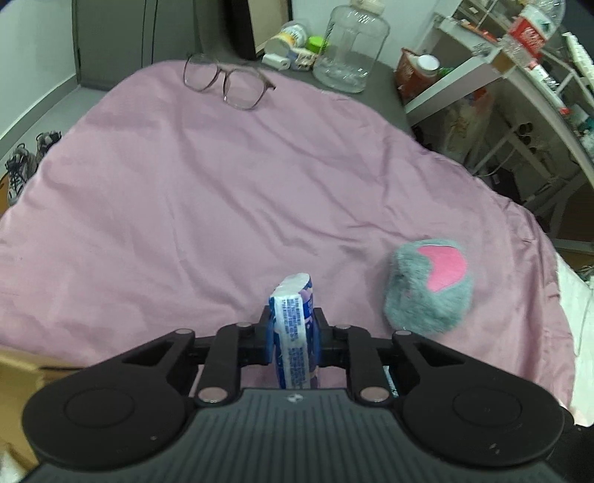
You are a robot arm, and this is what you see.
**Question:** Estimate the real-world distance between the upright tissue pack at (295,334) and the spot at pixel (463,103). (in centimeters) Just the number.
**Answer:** 79.0

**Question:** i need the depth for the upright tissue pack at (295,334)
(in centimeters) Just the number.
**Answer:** 12.2

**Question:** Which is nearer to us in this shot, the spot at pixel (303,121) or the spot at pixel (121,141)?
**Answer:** spot at pixel (121,141)

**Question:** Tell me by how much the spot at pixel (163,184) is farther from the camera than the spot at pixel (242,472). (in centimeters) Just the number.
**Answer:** 19.4

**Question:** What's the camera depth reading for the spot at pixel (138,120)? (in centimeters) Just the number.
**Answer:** 25.2

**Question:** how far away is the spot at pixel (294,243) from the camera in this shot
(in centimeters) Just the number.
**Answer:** 24.2

